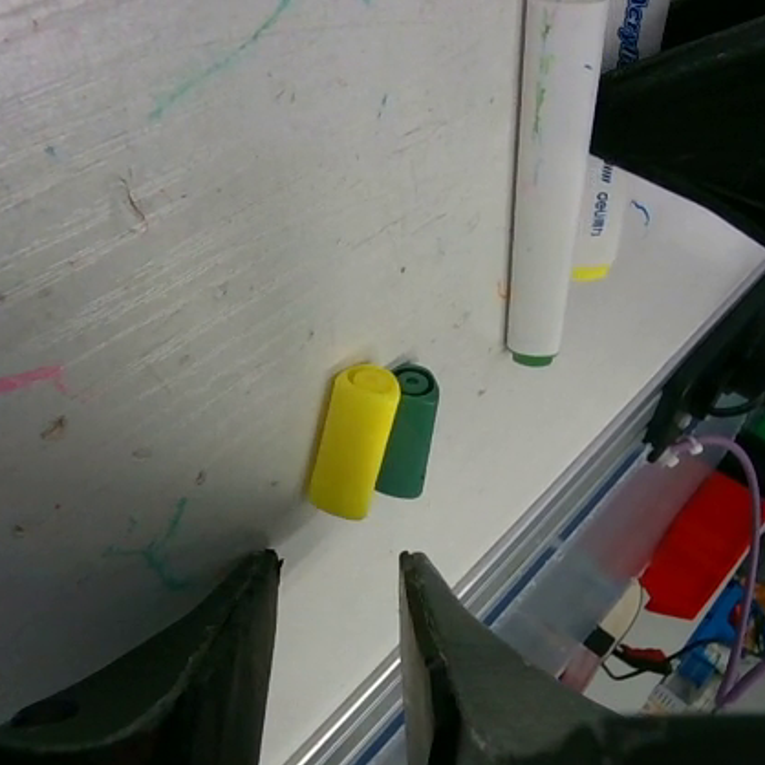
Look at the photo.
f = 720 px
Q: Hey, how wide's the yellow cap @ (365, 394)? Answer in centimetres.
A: 1.2 centimetres
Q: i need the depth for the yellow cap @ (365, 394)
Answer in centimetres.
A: 13.2 centimetres
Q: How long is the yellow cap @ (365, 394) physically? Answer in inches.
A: 1.2 inches
